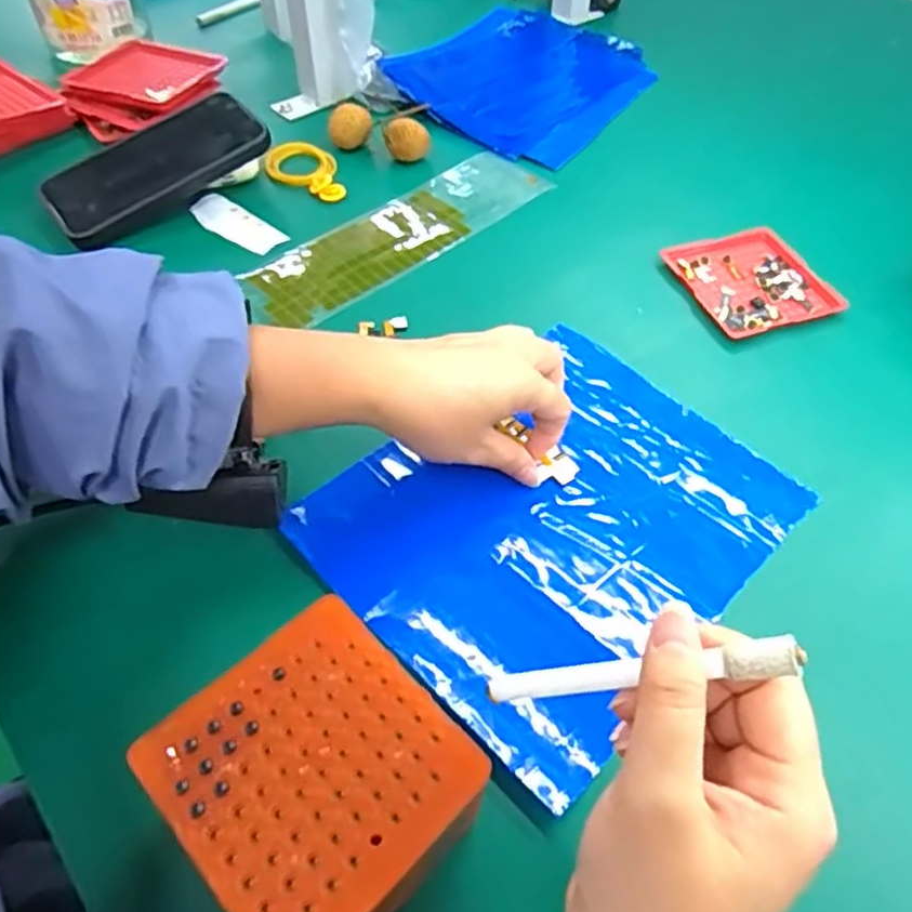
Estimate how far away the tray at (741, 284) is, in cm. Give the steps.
Edge pixels: (660, 252), (847, 306)
True size parallel to the image plane: about 14.4 cm
Size in pixels = sqrt((847 - 660)^2 + (306 - 252)^2) = 195 px
Focal length: about 740 px
Depth = focal length * true size / size in pixels = 740 * 14.4 / 195 = 54.6 cm
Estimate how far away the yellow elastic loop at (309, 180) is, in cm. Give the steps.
Edge pixels: (264, 158), (346, 193)
True size parallel to the image plane: about 7.3 cm
Size in pixels = sqrt((346 - 264)^2 + (193 - 158)^2) = 89 px
Depth = focal length * true size / size in pixels = 740 * 7.3 / 89 = 60.7 cm
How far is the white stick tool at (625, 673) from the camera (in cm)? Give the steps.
Edge pixels: (487, 682), (807, 655)
True size parallel to the image plane: about 10.2 cm
Size in pixels = sqrt((807 - 487)^2 + (682 - 655)^2) = 321 px
Depth = focal length * true size / size in pixels = 740 * 10.2 / 321 = 23.5 cm
